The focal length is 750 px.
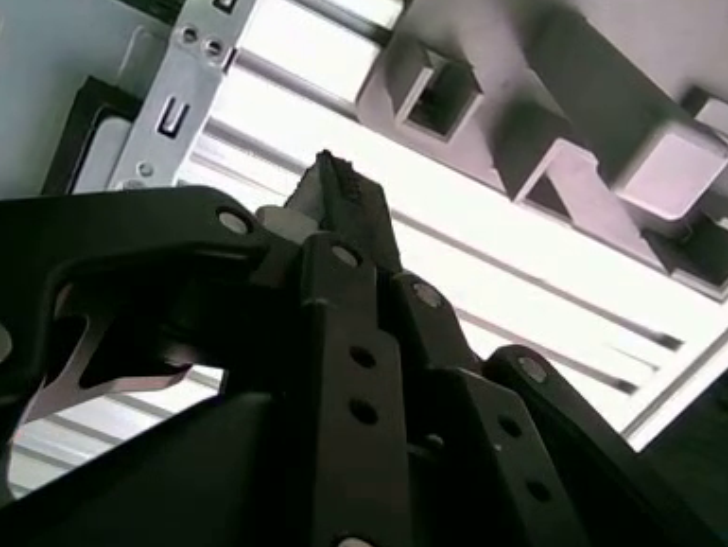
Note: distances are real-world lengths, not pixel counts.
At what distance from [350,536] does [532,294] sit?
38.9 centimetres

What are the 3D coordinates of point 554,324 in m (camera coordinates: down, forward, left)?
(0.030, 0.458, -0.112)

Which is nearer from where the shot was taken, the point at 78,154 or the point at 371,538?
the point at 371,538

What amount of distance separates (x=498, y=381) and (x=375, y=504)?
0.052 m

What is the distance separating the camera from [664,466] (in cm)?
170.6

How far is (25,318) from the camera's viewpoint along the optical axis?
77 millimetres

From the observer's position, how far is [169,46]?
18.4cm

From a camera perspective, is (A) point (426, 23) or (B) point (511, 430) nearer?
(B) point (511, 430)

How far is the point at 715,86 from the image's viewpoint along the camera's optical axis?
1.219 ft

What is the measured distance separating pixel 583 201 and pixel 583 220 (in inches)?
0.48

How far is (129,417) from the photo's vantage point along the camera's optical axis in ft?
1.484

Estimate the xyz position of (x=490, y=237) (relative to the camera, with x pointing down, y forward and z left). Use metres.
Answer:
(-0.020, 0.421, -0.069)

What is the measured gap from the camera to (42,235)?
0.090 meters

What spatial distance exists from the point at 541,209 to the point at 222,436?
29.9 centimetres

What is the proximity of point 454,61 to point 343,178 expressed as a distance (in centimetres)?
22.1

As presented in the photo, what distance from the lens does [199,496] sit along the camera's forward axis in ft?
0.235

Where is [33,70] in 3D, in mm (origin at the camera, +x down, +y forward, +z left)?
(-56, 197, 92)

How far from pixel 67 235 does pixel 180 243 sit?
1.6cm

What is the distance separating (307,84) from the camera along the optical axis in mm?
366

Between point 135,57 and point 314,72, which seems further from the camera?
point 314,72

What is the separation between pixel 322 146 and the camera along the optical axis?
385 millimetres

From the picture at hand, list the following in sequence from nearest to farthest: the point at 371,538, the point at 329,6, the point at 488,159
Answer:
the point at 371,538 → the point at 329,6 → the point at 488,159

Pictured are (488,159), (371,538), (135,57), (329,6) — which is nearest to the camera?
(371,538)
